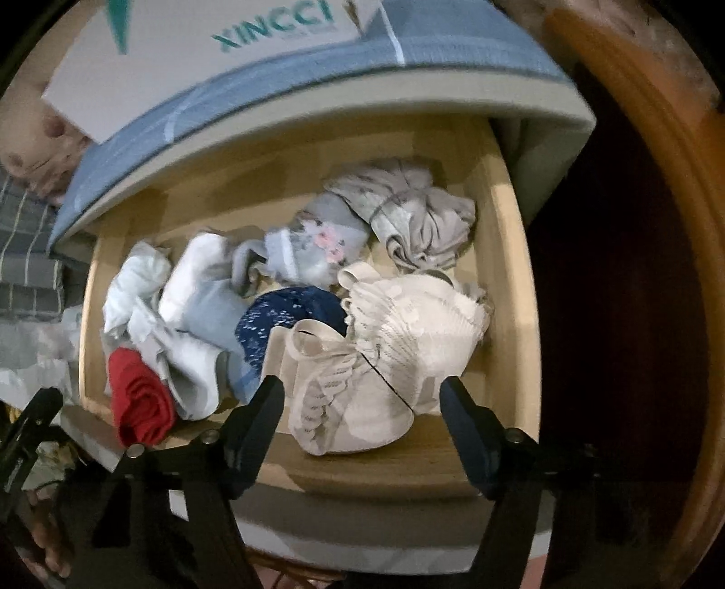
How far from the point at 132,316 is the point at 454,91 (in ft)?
1.104

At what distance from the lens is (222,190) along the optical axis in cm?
28.7

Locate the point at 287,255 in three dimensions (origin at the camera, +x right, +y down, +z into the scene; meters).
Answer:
(-0.056, -0.041, 0.216)

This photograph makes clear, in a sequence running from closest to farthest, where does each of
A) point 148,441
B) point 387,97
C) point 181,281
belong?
1. point 387,97
2. point 148,441
3. point 181,281

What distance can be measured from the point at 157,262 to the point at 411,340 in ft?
0.900

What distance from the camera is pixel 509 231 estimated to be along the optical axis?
0.153 meters

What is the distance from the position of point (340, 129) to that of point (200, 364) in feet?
0.849

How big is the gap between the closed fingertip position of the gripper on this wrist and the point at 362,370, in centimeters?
2.8

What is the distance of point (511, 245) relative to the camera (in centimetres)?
15.2

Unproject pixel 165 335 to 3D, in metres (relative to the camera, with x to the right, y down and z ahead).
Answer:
(-0.149, 0.022, 0.179)

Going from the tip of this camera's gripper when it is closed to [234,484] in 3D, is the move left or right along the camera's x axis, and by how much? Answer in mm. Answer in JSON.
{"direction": "left", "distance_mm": 35}

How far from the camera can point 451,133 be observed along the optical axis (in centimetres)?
24.1

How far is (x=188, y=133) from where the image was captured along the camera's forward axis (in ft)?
0.401

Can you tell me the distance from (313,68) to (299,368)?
0.179 metres

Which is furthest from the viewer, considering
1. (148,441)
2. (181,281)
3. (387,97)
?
(181,281)

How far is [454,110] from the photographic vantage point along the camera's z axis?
104 millimetres

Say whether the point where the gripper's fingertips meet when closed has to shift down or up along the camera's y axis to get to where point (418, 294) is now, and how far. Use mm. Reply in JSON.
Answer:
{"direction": "up", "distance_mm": 44}

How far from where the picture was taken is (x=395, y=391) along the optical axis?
0.156 m

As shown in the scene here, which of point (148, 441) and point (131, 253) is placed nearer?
point (148, 441)

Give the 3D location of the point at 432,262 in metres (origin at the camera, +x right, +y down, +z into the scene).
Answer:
(0.056, -0.034, 0.206)

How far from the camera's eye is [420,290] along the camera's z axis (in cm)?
16.0

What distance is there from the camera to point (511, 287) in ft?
0.490

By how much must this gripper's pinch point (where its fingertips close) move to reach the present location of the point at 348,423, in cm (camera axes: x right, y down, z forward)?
(-0.7, 3.2, 2.6)

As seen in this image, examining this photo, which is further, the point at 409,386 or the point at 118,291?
the point at 118,291

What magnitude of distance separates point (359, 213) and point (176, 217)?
256 millimetres

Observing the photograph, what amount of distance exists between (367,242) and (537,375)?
155mm
